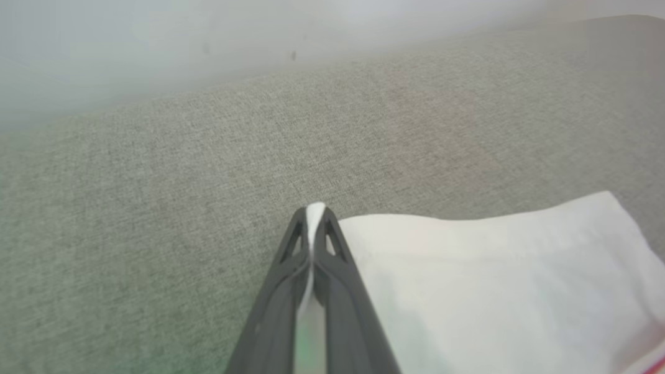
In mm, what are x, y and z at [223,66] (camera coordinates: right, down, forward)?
(-108, -119, 295)

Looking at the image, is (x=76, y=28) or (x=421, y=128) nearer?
(x=421, y=128)

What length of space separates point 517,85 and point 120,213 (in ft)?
0.878

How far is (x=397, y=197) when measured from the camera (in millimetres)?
143

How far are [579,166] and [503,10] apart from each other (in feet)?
1.135

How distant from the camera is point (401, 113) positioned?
184 millimetres

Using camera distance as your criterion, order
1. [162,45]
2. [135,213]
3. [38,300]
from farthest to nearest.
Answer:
1. [162,45]
2. [135,213]
3. [38,300]

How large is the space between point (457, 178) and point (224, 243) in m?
0.118

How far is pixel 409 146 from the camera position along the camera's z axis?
0.167m

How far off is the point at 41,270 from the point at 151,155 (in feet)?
0.196

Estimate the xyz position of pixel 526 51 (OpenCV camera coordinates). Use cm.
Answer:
(16.9, -11.8, 27.7)

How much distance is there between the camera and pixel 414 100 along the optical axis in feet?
0.637

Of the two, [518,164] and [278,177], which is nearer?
[278,177]

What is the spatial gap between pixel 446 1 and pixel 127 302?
1.427ft

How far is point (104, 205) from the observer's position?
107mm

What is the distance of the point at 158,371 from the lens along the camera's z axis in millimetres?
80

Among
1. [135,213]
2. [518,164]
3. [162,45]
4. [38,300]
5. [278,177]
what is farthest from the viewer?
[162,45]

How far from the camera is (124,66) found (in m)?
0.247

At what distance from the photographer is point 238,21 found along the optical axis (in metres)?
0.271

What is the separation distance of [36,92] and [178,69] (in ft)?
0.377

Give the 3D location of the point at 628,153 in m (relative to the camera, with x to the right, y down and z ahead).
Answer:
(0.200, -0.022, 0.209)

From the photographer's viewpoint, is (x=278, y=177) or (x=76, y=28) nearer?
(x=278, y=177)

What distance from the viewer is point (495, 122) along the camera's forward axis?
0.199 meters
